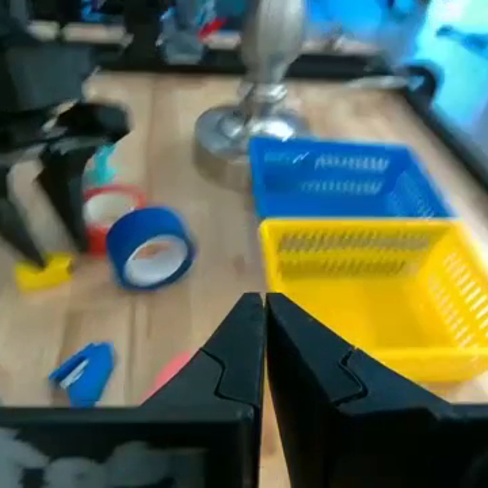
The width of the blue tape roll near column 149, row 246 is 5 centimetres.
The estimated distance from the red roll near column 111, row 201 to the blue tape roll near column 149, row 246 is 8 centimetres.
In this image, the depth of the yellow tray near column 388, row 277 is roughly 35 centimetres.
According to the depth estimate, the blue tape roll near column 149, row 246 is 31 centimetres from the camera.
